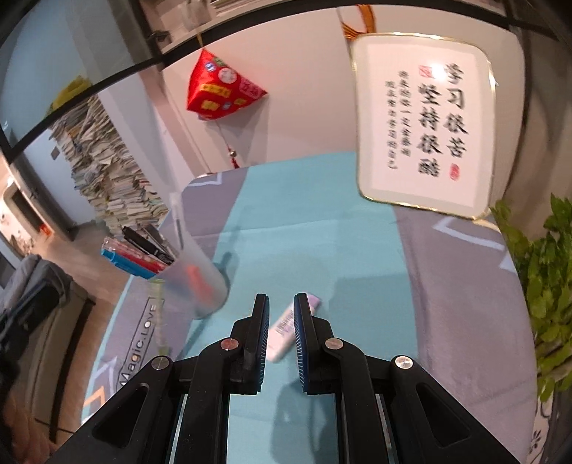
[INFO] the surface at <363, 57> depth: 0.222 m.
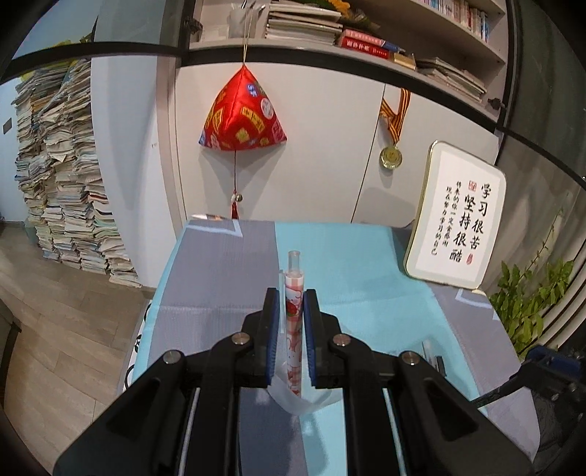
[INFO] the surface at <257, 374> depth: 0.064 m.
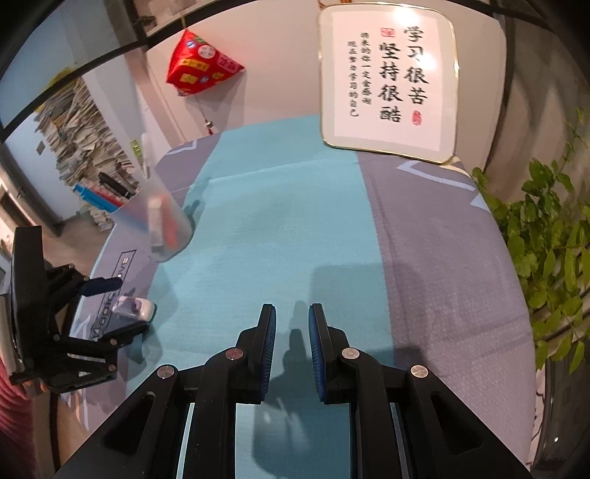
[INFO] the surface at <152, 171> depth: 0.199 m.
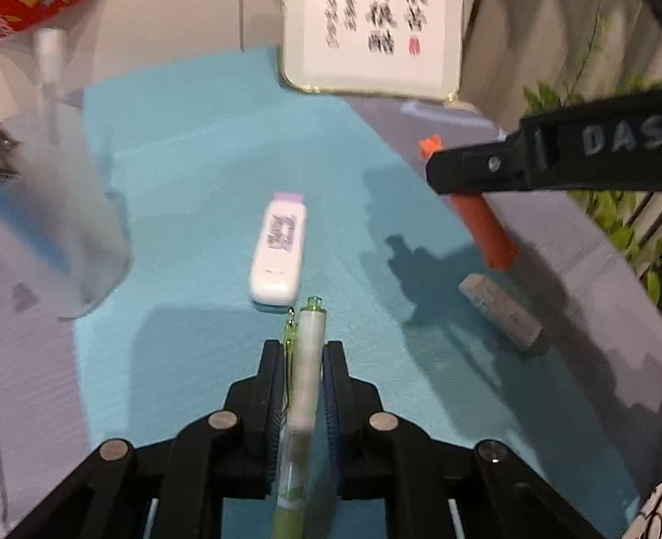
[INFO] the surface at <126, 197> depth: 0.212 m.
